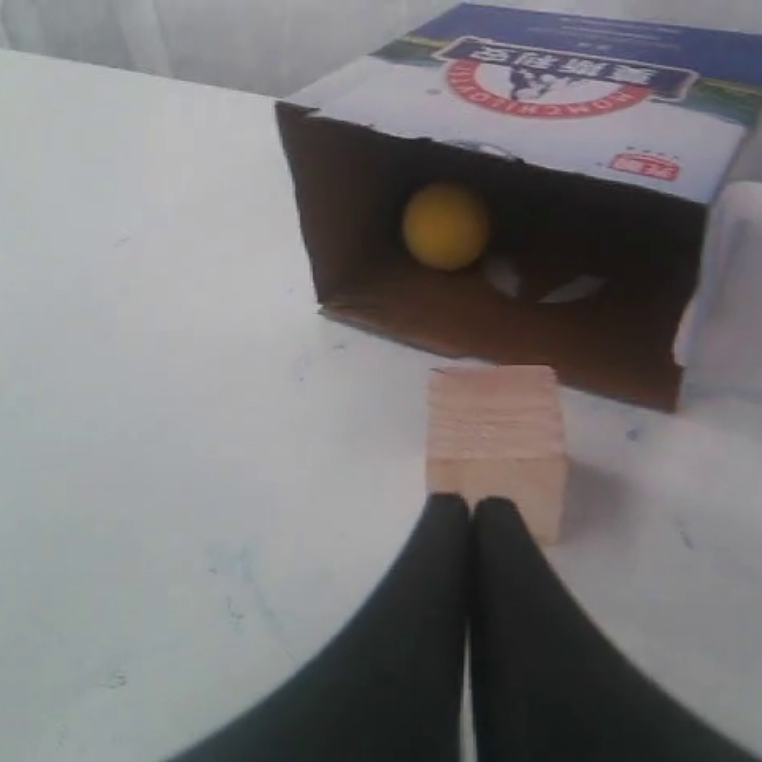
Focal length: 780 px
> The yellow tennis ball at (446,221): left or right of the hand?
My answer: left.
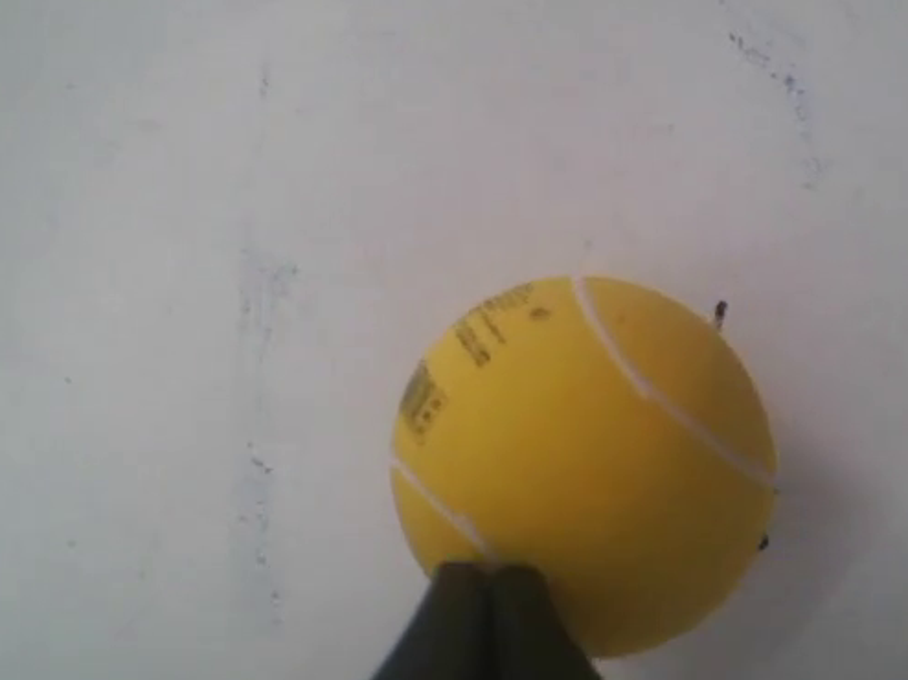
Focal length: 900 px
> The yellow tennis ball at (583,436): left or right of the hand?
My answer: right.
